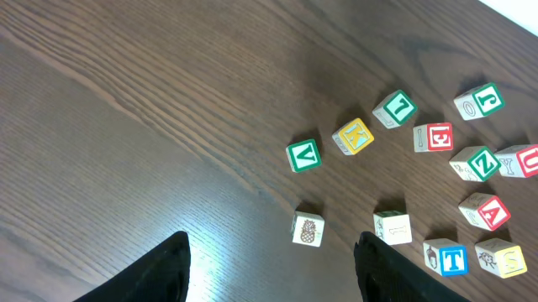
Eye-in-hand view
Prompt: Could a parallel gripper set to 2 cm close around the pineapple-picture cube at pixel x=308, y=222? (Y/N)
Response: N

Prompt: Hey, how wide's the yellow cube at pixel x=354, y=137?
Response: approx. 3.5 cm

